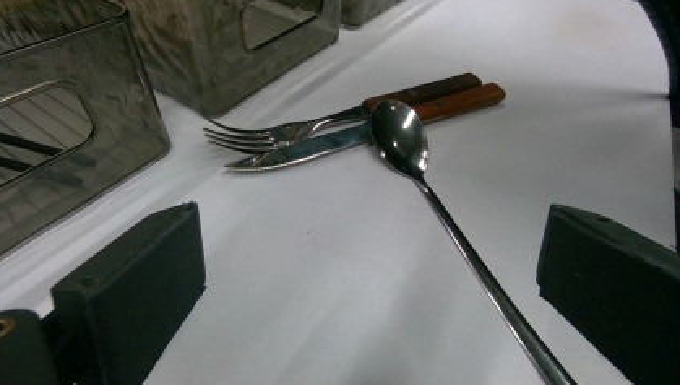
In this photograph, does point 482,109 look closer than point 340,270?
No

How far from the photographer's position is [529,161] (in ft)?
0.734

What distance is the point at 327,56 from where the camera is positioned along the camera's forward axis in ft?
0.949

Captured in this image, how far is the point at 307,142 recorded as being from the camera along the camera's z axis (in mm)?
210

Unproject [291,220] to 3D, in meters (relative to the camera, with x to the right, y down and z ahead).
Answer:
(-0.025, 0.014, 0.179)

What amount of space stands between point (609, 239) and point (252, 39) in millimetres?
214

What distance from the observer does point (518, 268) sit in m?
0.171

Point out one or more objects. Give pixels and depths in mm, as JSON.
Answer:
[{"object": "fork", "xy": [263, 134], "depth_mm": 214}, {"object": "long spoon", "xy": [400, 137], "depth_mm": 209}, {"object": "knife", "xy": [304, 150], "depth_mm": 206}]

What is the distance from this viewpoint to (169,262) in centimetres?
7.5

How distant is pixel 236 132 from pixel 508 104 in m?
0.199

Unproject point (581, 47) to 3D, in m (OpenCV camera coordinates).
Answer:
(0.235, -0.140, 0.339)

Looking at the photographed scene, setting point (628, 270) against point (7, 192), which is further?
point (7, 192)

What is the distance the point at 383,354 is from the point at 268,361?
45 millimetres

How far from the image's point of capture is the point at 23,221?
0.152m

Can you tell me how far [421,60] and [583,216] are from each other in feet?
0.812

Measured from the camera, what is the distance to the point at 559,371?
14.0 cm

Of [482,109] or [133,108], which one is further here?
[482,109]

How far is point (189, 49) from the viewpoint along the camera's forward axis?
193 mm
